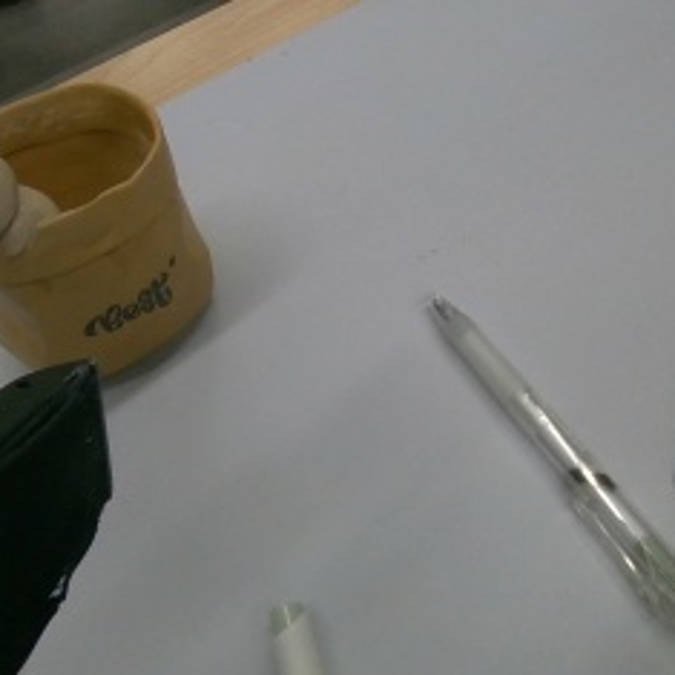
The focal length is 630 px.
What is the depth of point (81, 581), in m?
0.199
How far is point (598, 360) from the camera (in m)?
0.232
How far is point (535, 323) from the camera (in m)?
0.243
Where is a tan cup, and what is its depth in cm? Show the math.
Position in the image: (104, 288)
Edges: (26, 102), (124, 369)
Apparent size = √((124 - 26)² + (369 - 102)²) = 284 px
Physical size ≈ 9.8 cm
Depth = focal length × physical size / apparent size = 630 × 9.8 / 284 = 21.7 cm
